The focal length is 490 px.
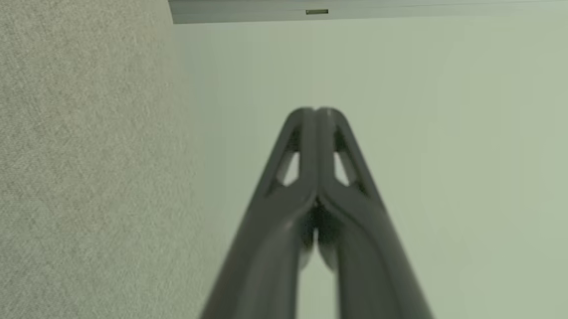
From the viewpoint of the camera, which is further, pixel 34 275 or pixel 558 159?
pixel 558 159

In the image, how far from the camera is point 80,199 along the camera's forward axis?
0.272 metres

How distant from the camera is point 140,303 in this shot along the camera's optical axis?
1.141 feet

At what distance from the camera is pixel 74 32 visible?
26.1 cm

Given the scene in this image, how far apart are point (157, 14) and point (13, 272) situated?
0.776 feet

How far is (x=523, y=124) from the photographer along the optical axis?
33.28 inches

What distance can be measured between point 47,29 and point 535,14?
0.713 meters

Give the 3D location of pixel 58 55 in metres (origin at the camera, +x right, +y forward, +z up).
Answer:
(-0.115, 0.247, 0.054)

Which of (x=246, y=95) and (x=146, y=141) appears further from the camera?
(x=246, y=95)

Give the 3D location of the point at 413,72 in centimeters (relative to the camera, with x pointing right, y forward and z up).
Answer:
(21.7, 79.5, 14.6)

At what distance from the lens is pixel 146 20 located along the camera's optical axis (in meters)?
0.361

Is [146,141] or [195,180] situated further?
[195,180]

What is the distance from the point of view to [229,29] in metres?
0.771

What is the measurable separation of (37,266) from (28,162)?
0.050 meters

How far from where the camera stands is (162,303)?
387 mm

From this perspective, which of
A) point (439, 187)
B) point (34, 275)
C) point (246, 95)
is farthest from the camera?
point (439, 187)

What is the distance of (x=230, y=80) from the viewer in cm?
83.5

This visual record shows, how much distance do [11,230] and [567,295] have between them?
48.99 inches

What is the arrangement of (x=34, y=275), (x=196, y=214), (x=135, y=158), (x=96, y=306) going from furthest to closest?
1. (x=196, y=214)
2. (x=135, y=158)
3. (x=96, y=306)
4. (x=34, y=275)

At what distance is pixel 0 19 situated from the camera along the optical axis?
0.677 ft

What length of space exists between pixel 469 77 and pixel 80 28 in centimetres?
67.7

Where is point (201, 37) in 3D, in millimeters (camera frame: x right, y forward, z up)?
(-134, 785, 201)

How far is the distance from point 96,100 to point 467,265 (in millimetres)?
1004
